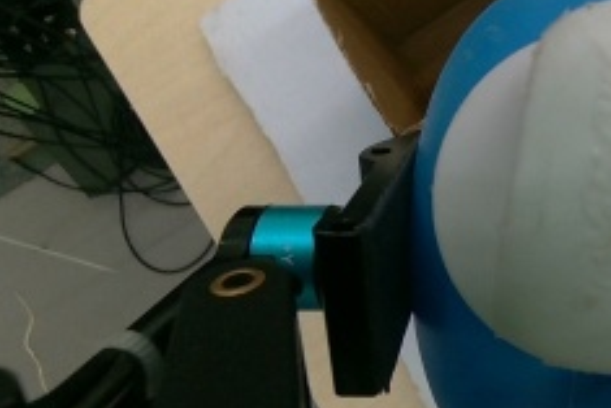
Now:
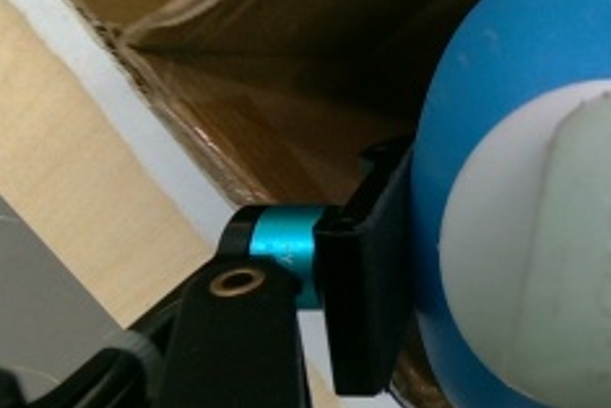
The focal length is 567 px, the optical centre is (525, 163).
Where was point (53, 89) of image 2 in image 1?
[256, 156]
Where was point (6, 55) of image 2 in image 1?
[232, 133]
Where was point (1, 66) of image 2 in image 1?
[227, 139]
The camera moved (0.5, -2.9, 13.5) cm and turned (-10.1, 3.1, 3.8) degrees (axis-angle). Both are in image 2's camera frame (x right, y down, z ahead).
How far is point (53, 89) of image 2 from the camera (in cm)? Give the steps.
Match in image 1: (256, 156)
Lens distortion: too large to triangulate
Depth ≈ 28.3 cm
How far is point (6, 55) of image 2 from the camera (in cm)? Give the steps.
Match in image 1: (232, 133)
Lens distortion: small
With the camera's turn undone = (232, 133) rotated by (10.1, -3.1, -3.8) degrees = (180, 50)
Parallax in x = 180 − 6 = 174 px
Pixels from centre = 180 − 525 = -345 px
Depth = (focal length × move right − pixels from centre × move ahead) / parallax = (567 × 0.5 − (-345) × 13.5) / 174 = (283.5 − (-4657.5)) / 174 = 4941 / 174 = 28.4 cm
